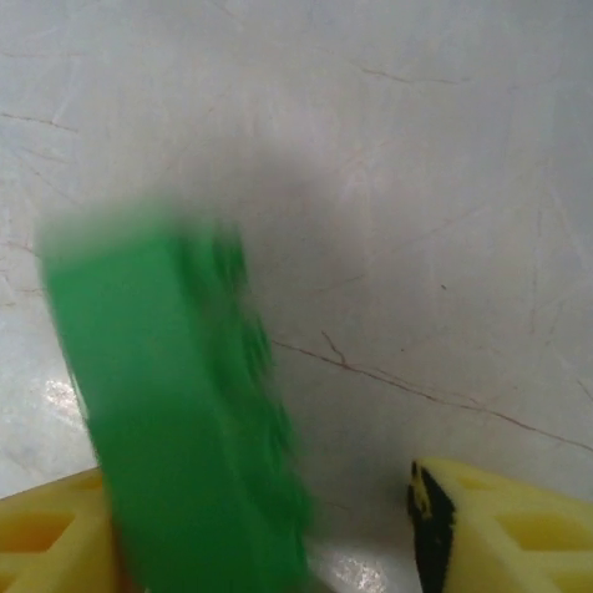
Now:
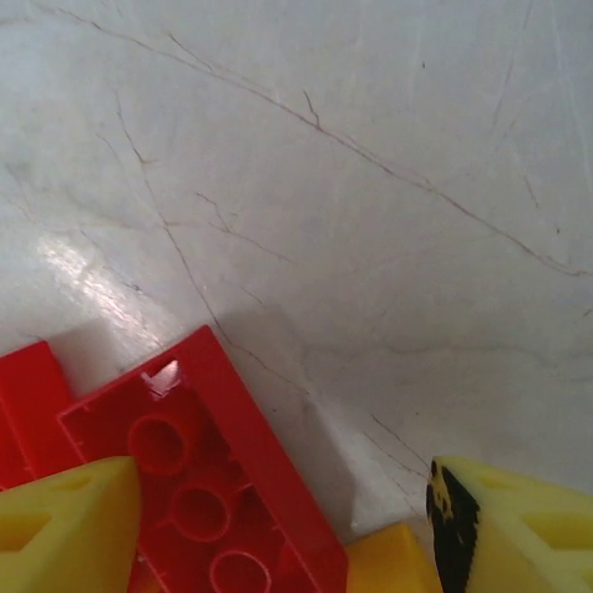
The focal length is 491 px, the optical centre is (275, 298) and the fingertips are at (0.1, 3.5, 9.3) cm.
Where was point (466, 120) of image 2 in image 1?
[501, 333]
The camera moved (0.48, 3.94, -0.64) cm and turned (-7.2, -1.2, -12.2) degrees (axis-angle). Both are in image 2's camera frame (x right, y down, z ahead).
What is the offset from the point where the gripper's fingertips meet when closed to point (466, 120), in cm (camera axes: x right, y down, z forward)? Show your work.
In image 1: (501, 333)
Lens distortion: small
With the camera's turn undone = (501, 333) rotated by (7.2, 1.2, 12.2) degrees = (506, 320)
Disparity in y = 320 - 120 = 200 px
Pixels from centre = 320 - 298 = 22 px
Depth = (focal length * move down - pixels from centre * move ahead) / disparity = (491 * 3.94 - 22 * (-0.64)) / 200 = (1934.54 - (-14.08)) / 200 = 1948.62 / 200 = 9.7 cm
Right of the camera = (x - centre x) * depth / focal length = (466 - 275) * 9.7 / 491 = 3.8 cm
Down from the camera = (y - centre y) * depth / focal length = (120 - 298) * 9.7 / 491 = -3.5 cm
From the fingertips = (right, down, depth) - fingertips = (3.8, -3.5, 9.7) - (0.1, 3.5, 9.3) = (3.7, -7.0, 0.4) cm
Between the fingers? no
